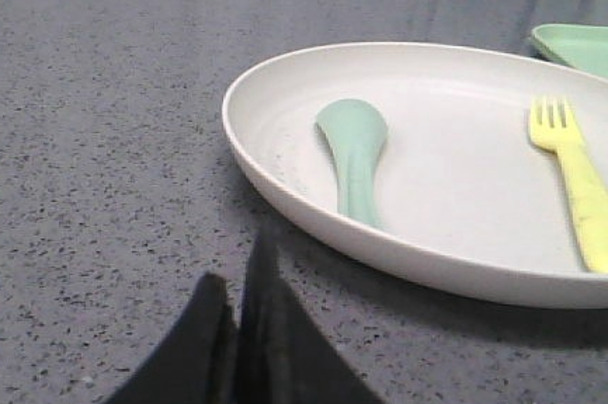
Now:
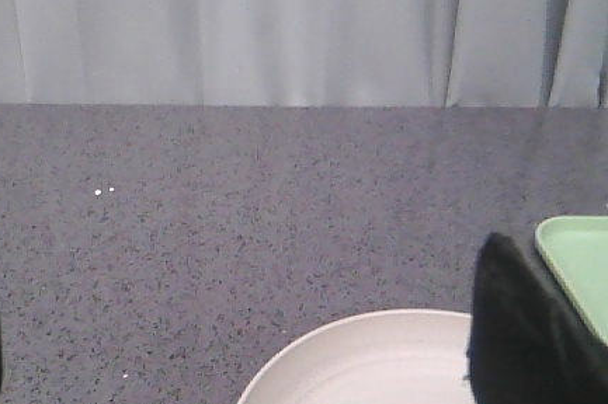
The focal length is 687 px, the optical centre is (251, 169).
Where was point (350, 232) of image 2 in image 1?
[349, 32]
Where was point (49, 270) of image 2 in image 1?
[50, 33]
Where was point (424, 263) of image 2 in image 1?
hidden
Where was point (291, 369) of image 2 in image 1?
[294, 74]
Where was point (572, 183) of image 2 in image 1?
[567, 19]
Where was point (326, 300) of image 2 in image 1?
hidden
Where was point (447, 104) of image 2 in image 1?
out of view
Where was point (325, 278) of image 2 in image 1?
hidden
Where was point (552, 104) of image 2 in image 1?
out of view
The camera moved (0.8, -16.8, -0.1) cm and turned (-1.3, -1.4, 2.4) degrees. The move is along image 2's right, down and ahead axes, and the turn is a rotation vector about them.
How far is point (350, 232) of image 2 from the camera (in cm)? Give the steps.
Same point in image 1: (349, 32)
Lens distortion: small
Without the rotation = (349, 32) rotated by (1.3, 1.4, -2.4) degrees = (360, 11)
Disparity in y = 11 - 232 = -221 px
Pixels from centre = 11 - 169 = -158 px
Depth = (focal length · move down - pixels from centre · move ahead) / disparity = (687 · (-16.8) - (-158) · (-0.1)) / (-221) = (-11541.6 - 15.8) / (-221) = -11557.4 / (-221) = 52.3 cm
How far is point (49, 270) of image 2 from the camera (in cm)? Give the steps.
Same point in image 1: (50, 33)
Lens distortion: small
Without the rotation = (50, 33) rotated by (1.3, 1.4, -2.4) degrees = (61, 26)
Disparity in y = 26 - 270 = -244 px
Pixels from centre = 26 - 169 = -143 px
Depth = (focal length · move down - pixels from centre · move ahead) / disparity = (687 · (-16.8) - (-143) · (-0.1)) / (-244) = (-11541.6 - 14.3) / (-244) = -11555.9 / (-244) = 47.4 cm
